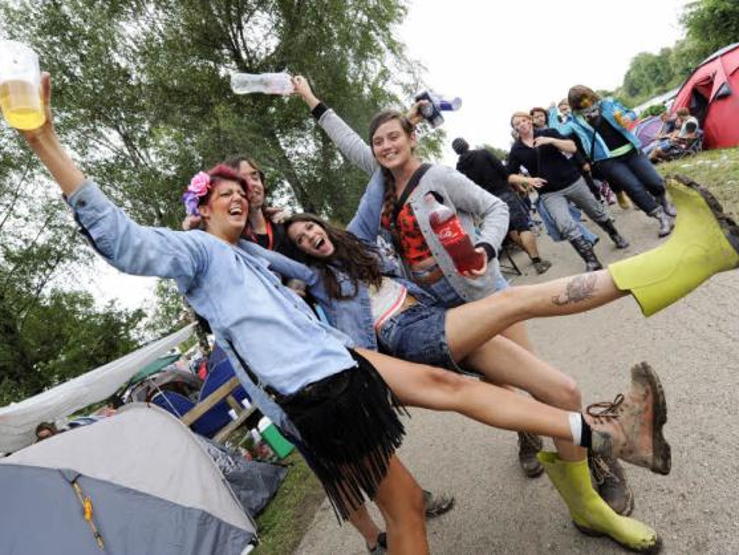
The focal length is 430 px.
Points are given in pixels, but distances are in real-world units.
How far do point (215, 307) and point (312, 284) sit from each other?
25.6 inches

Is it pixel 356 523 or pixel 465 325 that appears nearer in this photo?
pixel 465 325

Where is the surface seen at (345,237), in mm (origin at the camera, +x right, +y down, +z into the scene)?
(-126, -212, 2239)

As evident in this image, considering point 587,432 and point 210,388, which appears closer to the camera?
point 587,432

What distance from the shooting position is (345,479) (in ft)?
5.35

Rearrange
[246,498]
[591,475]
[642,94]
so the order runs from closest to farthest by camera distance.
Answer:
1. [591,475]
2. [246,498]
3. [642,94]

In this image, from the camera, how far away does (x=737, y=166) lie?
235 inches

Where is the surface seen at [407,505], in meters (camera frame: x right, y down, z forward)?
(0.15, 0.92, 1.73)

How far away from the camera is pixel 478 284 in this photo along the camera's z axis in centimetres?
214

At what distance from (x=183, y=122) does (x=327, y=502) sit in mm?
10018

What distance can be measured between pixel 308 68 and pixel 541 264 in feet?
28.1

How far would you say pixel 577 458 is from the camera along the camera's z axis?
1813 millimetres

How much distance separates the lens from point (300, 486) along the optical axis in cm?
399

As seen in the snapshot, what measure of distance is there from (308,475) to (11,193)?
12645 mm

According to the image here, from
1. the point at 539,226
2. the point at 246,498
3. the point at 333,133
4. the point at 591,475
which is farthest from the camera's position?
the point at 539,226

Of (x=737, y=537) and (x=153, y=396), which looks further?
(x=153, y=396)

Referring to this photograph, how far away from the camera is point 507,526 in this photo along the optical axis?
2.22 metres

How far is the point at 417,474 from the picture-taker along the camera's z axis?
3.11m

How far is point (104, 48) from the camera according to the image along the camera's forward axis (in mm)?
10726

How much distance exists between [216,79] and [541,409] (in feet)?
40.7

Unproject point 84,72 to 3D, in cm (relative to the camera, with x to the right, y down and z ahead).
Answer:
(-727, -522, 1080)

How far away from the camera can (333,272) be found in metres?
2.09

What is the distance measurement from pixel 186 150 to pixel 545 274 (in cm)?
834
